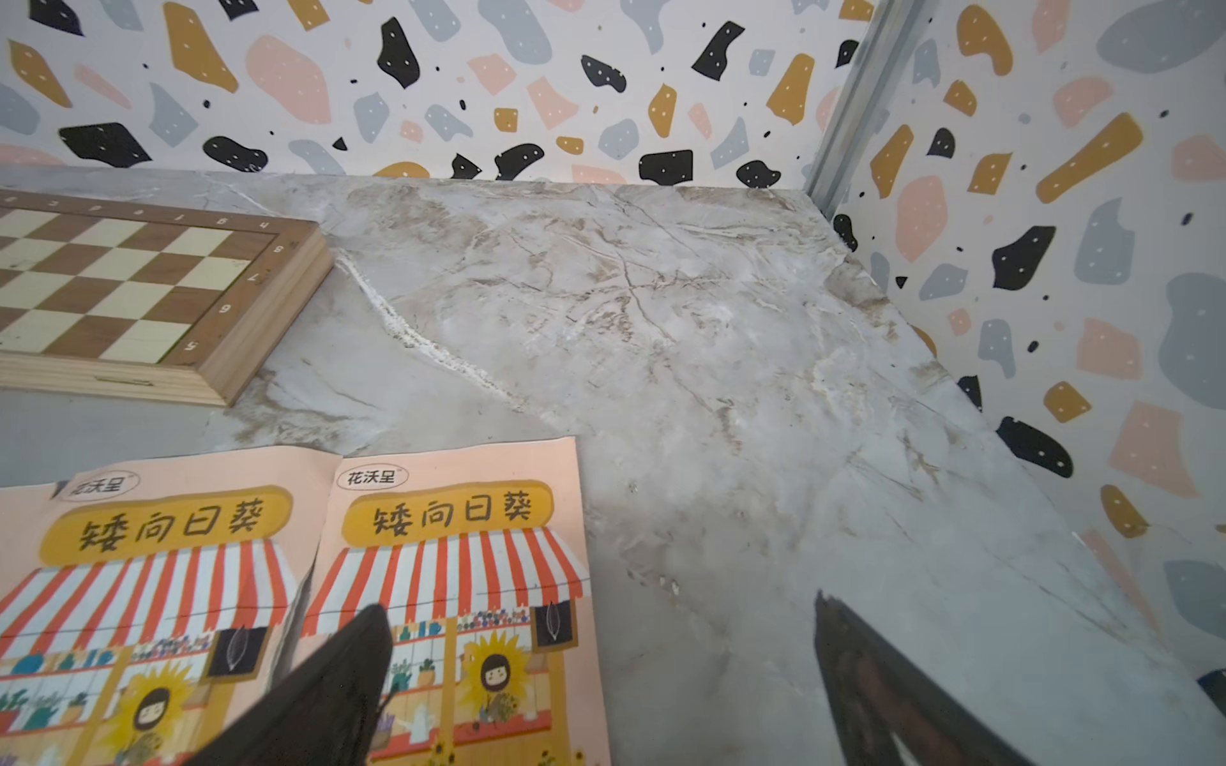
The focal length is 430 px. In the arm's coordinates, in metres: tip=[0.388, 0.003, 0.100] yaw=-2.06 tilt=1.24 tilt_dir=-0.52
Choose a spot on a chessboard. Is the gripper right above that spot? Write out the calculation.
Chessboard: at (151, 299)
Where the gripper would land: (584, 704)
Gap right in the image: about -0.232 m
Gap up in the image: about 0.152 m
Image right, in the arm's axes = (cos(yaw), sin(yaw)) = (cos(-2.06), sin(-2.06)) = (-0.470, -0.883)
Image up, in the arm's axes = (-sin(yaw), cos(yaw)) = (0.883, -0.470)
Move = gap right * image right + gap up * image up = -0.232 * (-0.470, -0.883) + 0.152 * (0.883, -0.470) = (0.243, 0.133) m
Goal = tip + move = (0.388, 0.003) + (0.243, 0.133) = (0.631, 0.136) m
Length of the move = sqrt(0.243^2 + 0.133^2) = 0.277 m
Lined up (within 0.02 m)? 0.277 >= 0.02, so no
